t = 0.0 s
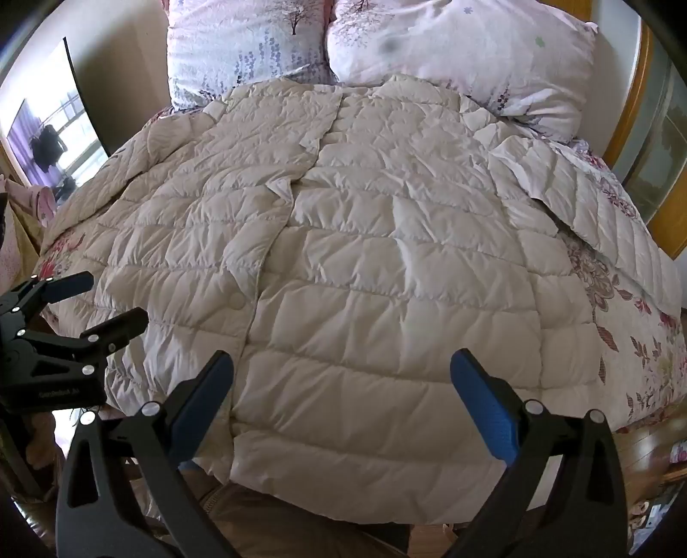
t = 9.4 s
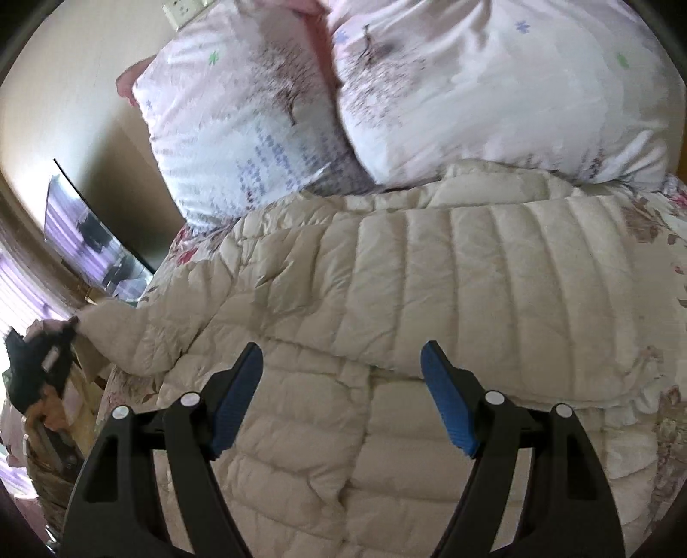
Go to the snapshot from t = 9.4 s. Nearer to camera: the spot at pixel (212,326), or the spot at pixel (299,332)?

the spot at pixel (299,332)

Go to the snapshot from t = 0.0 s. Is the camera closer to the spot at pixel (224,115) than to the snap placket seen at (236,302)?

nope

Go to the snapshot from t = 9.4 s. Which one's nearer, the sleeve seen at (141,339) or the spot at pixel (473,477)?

the spot at pixel (473,477)

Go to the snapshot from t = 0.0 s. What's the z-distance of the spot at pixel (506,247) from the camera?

16.7 cm

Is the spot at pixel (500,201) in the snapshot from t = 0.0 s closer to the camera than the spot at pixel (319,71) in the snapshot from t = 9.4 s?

yep

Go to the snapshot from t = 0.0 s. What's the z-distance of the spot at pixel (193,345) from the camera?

13.5 cm

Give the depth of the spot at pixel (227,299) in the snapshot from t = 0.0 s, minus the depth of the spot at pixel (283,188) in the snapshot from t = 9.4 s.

-22.3 cm

